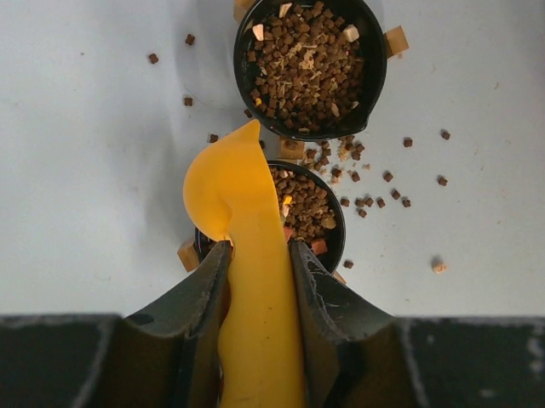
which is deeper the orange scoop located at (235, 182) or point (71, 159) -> Point (71, 159).
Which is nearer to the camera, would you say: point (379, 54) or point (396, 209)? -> Point (379, 54), I think.
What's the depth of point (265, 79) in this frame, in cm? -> About 31.4 cm.
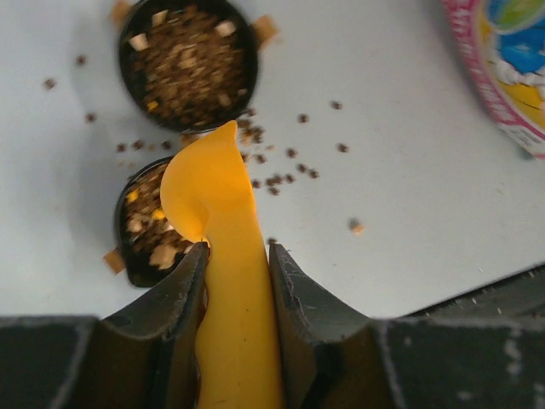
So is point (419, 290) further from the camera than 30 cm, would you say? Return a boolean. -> True
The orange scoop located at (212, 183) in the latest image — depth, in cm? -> Looks like 16.2 cm.
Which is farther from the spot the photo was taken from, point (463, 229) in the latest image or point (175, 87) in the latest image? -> Point (463, 229) in the latest image lies farther out.
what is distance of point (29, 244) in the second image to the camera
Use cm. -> About 35.0 cm.
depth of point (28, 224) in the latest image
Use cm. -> 34.9 cm, roughly.
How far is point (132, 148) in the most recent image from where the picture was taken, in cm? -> Depth: 36.4 cm.
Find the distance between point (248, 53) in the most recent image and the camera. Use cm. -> It's 34.1 cm away.
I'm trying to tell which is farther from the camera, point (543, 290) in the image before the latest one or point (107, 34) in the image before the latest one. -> Point (543, 290) in the image before the latest one sits farther back.
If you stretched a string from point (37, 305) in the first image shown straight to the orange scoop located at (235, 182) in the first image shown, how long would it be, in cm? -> I get 30.5 cm.
